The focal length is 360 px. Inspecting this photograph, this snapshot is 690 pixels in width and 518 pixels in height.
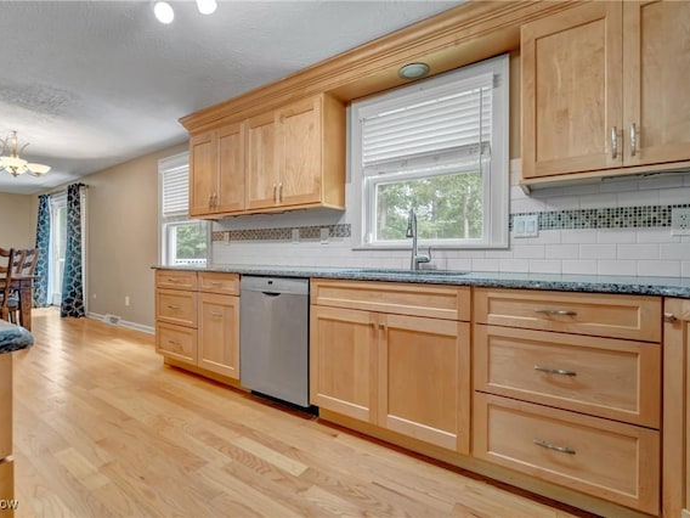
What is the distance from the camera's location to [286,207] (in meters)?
2.75

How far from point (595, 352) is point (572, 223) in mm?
794

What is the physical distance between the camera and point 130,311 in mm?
4939

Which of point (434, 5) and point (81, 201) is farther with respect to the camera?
point (81, 201)

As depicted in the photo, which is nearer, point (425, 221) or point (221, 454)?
point (221, 454)

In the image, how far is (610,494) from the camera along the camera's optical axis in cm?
139

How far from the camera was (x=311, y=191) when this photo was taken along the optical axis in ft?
8.50

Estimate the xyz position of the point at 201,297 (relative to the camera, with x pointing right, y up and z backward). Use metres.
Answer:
(-1.16, -0.31, -2.92)

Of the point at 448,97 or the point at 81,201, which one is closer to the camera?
the point at 448,97

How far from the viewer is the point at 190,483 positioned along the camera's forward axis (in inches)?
63.9

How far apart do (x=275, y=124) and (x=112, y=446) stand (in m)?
2.31

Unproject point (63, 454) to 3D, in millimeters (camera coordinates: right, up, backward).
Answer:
(-1420, -984, -1817)

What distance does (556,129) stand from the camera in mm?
1735

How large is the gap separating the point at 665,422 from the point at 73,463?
2502mm

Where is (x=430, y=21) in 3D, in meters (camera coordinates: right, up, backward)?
(0.47, 1.30, -2.01)

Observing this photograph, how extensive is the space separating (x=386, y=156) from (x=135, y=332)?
158 inches

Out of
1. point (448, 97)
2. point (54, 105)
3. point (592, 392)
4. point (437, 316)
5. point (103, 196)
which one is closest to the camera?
point (592, 392)

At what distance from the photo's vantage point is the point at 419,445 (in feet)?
6.22

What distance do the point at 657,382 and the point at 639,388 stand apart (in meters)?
0.06

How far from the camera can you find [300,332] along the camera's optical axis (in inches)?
89.5

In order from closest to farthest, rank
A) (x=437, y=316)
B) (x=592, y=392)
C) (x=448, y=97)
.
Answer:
(x=592, y=392) < (x=437, y=316) < (x=448, y=97)

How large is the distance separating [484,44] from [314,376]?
213cm

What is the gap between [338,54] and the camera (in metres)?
2.38
